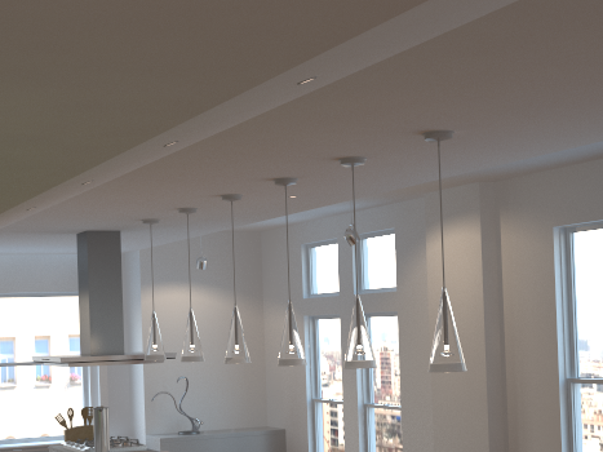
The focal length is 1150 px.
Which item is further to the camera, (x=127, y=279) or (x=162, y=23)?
(x=127, y=279)

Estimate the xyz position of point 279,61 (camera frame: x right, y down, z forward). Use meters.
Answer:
(-0.04, -0.32, 2.28)

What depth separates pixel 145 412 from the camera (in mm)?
10937

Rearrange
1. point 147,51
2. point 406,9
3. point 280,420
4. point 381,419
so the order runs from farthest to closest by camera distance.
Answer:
point 280,420 → point 381,419 → point 147,51 → point 406,9

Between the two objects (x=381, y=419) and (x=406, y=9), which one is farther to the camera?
(x=381, y=419)

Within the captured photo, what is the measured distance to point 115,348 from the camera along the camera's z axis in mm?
8693

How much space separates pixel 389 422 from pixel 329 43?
7.71 m

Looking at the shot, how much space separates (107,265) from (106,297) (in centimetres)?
25

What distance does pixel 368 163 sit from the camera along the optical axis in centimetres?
566

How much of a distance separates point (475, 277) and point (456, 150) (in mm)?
2943

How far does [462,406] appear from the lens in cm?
828

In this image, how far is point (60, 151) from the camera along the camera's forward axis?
3.25 meters

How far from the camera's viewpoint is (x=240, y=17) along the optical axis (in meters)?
1.94

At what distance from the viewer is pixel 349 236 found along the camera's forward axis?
803 cm

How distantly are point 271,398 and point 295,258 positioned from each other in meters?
1.50

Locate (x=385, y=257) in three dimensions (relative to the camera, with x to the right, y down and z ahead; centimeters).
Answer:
(70, 27, 965)

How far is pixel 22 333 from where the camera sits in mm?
11153

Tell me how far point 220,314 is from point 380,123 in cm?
706

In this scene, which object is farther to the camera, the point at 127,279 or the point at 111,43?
the point at 127,279

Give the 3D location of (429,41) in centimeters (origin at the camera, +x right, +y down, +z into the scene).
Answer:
(35, -51, 327)

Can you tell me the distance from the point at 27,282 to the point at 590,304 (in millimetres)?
5805

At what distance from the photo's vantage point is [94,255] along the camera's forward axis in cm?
869

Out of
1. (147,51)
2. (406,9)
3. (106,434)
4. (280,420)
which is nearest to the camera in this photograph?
(406,9)
